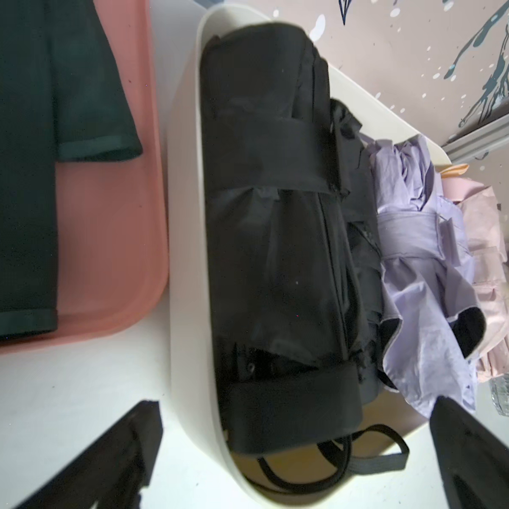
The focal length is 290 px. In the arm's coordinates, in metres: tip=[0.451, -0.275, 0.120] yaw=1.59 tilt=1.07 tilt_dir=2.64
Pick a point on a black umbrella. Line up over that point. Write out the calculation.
Black umbrella: pixel (273, 243)
Where the gripper would land: (276, 407)
Offset right in the image ≈ -0.007 m
Offset up in the image ≈ 0.057 m
Image right, in the arm's axes = (cos(yaw), sin(yaw)) = (cos(1.59), sin(1.59)) = (-0.019, 1.000)
Image up, in the arm's axes = (-sin(yaw), cos(yaw)) = (-1.000, -0.019)
Move = offset right × image right + offset up × image up = -0.007 × (-0.019, 1.000) + 0.057 × (-1.000, -0.019) = (-0.057, -0.008) m
Goal = tip + move = (0.451, -0.275) + (-0.057, -0.008) = (0.394, -0.283) m
Distance to move = √((-0.057)² + (-0.008)²) = 0.058 m
Lined up already (within 0.02 m)? 0.058 ≥ 0.02, so no
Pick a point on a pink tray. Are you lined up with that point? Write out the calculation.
Pink tray: pixel (116, 263)
Where the gripper would land: (276, 407)
Offset right in the image ≈ -0.046 m
Offset up in the image ≈ 0.064 m
Image right, in the arm's axes = (cos(yaw), sin(yaw)) = (cos(1.59), sin(1.59)) = (-0.019, 1.000)
Image up, in the arm's axes = (-sin(yaw), cos(yaw)) = (-1.000, -0.019)
Move = offset right × image right + offset up × image up = -0.046 × (-0.019, 1.000) + 0.064 × (-1.000, -0.019) = (-0.063, -0.047) m
Goal = tip + move = (0.451, -0.275) + (-0.063, -0.047) = (0.388, -0.322) m
Distance to move = √((-0.063)² + (-0.047)²) = 0.079 m
Lined up (within 0.02 m)? 0.079 ≥ 0.02, so no
